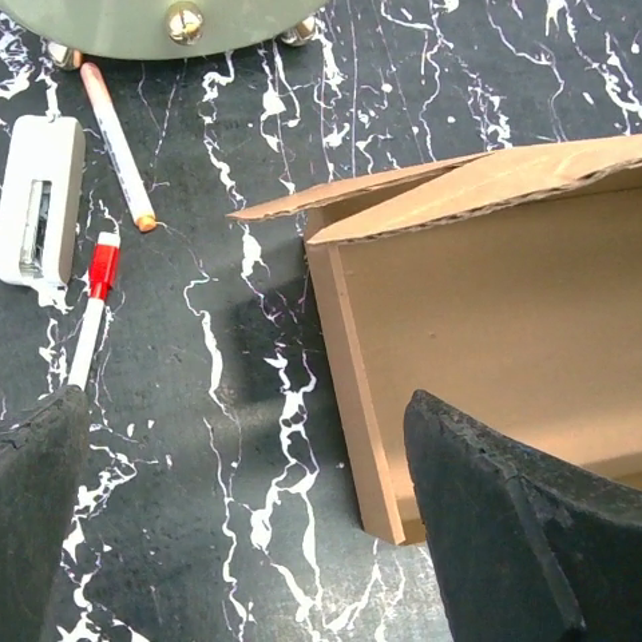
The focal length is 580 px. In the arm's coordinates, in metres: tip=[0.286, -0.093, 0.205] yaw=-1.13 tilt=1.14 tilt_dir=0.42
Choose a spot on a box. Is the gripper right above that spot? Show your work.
Box: pixel (574, 284)
Where the gripper would land: (230, 444)
Offset right in the image: about 0.217 m
Offset up in the image: about 0.101 m
Image right, in the arm's axes = (cos(yaw), sin(yaw)) = (cos(-1.13), sin(-1.13)) = (0.427, -0.904)
Image up, in the arm's axes = (-sin(yaw), cos(yaw)) = (0.904, 0.427)
Move = offset right * image right + offset up * image up = 0.217 * (0.427, -0.904) + 0.101 * (0.904, 0.427) = (0.184, -0.153) m
New position = tip + move = (0.286, -0.093) + (0.184, -0.153) = (0.470, -0.246) m
Length of the move = sqrt(0.184^2 + (-0.153)^2) = 0.239 m
Lined up (within 0.02 m)? 0.239 >= 0.02, so no
